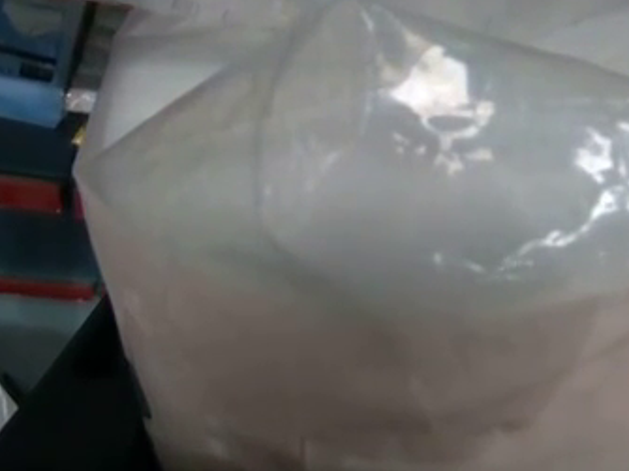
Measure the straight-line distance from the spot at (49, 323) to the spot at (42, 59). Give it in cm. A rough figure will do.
55 cm

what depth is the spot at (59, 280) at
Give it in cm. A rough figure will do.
99 cm

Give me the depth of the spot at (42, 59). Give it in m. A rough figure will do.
0.63 m

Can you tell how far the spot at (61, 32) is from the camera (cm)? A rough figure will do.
64 cm

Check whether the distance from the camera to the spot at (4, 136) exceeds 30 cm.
Yep

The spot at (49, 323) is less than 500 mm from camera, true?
Nope

